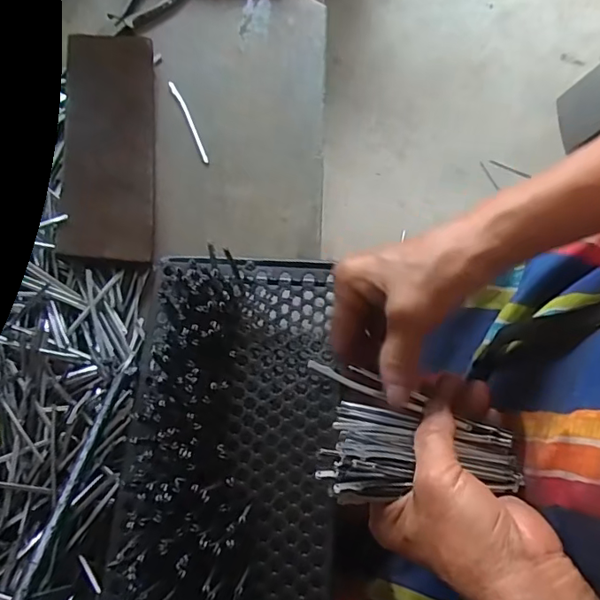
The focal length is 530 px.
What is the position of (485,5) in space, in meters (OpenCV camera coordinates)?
(0.439, -0.697, 1.257)

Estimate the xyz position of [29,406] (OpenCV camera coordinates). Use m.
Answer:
(-0.208, 0.082, 0.408)

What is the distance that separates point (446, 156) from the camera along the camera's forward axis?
1.128m

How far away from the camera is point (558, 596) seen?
25.0 cm

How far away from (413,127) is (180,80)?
0.709 m

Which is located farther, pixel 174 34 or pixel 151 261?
pixel 174 34

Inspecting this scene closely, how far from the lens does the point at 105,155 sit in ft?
1.702

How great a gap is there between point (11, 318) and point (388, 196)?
0.820 meters

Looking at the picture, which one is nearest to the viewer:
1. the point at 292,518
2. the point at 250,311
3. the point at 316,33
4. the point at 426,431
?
the point at 426,431

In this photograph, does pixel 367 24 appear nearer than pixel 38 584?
No

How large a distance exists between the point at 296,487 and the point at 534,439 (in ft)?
0.495

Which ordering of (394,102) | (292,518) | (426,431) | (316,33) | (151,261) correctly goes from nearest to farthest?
(426,431) < (292,518) < (151,261) < (316,33) < (394,102)

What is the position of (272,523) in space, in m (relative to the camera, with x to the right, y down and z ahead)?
(-0.018, 0.145, 0.345)

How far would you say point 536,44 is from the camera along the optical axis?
121.9cm

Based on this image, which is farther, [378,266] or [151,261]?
[151,261]

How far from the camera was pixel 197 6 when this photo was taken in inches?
23.45

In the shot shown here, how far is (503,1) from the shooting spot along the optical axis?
125.4 centimetres

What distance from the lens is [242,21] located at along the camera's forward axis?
59.0cm

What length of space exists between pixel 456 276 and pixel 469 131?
38.29 inches

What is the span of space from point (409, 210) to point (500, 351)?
29.72 inches

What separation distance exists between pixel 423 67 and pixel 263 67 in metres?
0.756

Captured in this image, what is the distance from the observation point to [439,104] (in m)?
1.183

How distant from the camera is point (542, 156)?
112.7cm
